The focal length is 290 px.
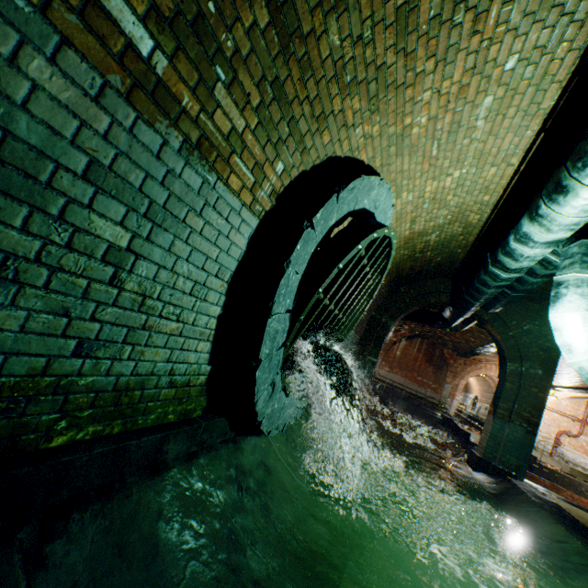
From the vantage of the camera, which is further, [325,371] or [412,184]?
[325,371]

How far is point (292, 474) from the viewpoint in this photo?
3.25 m

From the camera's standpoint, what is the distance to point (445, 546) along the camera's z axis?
11.7 ft

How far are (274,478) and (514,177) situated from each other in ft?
15.8

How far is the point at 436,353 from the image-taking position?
71.4ft

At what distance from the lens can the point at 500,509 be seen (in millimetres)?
5266

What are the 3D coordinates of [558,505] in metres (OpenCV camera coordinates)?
(5.47, 4.39, 6.09)

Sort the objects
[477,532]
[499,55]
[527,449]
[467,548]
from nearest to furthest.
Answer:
[499,55] < [467,548] < [477,532] < [527,449]

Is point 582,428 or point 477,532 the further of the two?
point 582,428

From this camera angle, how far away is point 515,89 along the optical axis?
2934 millimetres

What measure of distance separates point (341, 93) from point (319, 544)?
3.70 m

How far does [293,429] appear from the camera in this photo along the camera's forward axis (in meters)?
4.16

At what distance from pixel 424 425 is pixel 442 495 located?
51.1 feet

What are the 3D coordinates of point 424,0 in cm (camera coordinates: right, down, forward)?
(93, -209, 210)

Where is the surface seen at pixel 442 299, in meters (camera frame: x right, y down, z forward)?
(4.38, 0.18, 8.67)

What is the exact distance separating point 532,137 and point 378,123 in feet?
6.73

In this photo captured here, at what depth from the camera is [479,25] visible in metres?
2.36

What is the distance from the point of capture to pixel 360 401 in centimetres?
862

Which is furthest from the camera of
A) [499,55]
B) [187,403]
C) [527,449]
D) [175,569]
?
[527,449]

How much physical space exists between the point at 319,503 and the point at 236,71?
3.73m

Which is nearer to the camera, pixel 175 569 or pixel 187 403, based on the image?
pixel 175 569

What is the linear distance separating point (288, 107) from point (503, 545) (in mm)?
5799

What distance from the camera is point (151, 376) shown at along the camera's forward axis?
185cm
